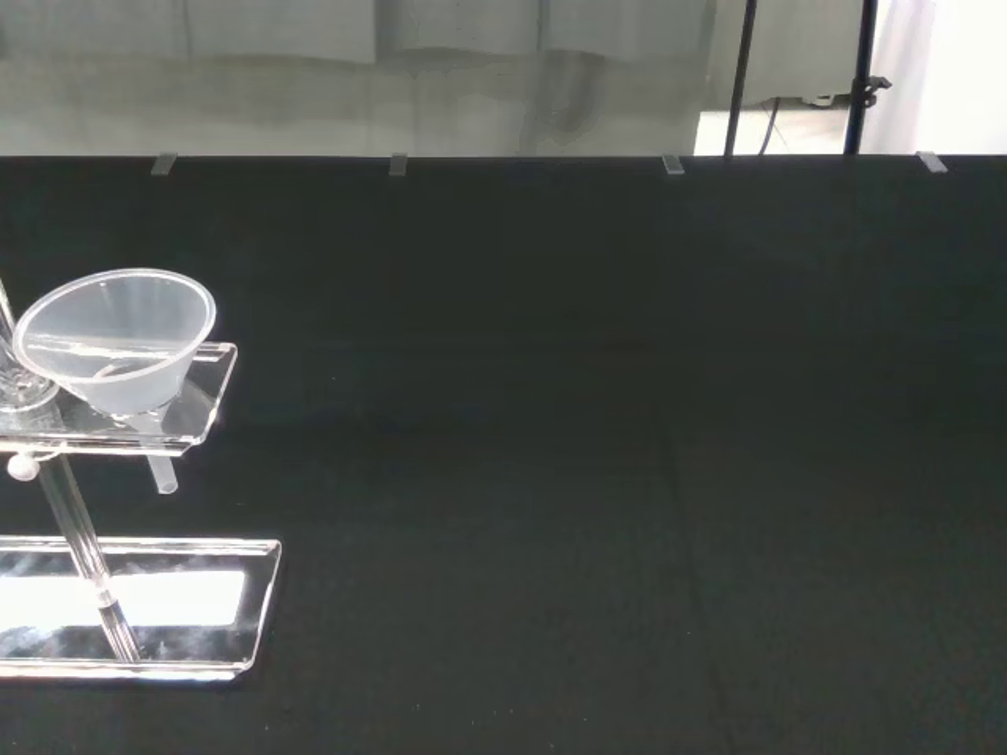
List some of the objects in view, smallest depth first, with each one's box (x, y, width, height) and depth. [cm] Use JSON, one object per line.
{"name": "clear plastic bowl", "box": [13, 269, 203, 146], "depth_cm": 48.7}
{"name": "clear acrylic stand", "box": [0, 285, 282, 396], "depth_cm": 59.3}

